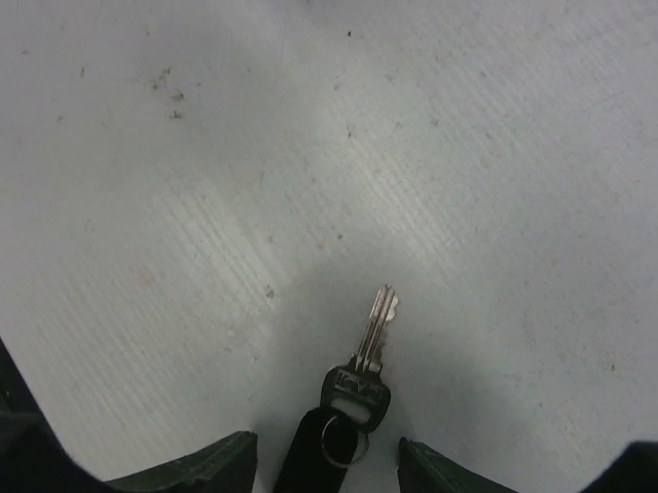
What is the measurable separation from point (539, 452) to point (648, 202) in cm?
8.8

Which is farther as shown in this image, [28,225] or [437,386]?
[28,225]

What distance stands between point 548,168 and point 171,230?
0.440 feet

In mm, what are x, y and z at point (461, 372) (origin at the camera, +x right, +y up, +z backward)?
(45, -43, -135)

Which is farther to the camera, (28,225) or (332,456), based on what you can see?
(28,225)

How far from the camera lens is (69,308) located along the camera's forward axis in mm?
155

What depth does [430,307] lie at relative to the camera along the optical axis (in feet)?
0.450

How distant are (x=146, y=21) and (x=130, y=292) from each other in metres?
0.104

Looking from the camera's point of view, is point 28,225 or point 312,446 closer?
point 312,446

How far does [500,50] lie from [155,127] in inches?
4.99

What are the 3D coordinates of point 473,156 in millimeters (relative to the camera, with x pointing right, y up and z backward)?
(50, 30, -137)

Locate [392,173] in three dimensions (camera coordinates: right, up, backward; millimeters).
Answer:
(23, 25, -140)

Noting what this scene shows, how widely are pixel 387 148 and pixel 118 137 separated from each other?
0.335 feet

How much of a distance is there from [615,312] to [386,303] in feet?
0.241

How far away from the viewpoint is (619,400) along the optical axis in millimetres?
128

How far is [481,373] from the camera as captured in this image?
13.4 cm

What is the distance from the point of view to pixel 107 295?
0.503ft

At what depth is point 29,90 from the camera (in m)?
0.160

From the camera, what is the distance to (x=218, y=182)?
0.148m

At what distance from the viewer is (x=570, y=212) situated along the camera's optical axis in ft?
0.433

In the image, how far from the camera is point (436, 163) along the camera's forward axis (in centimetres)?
13.8
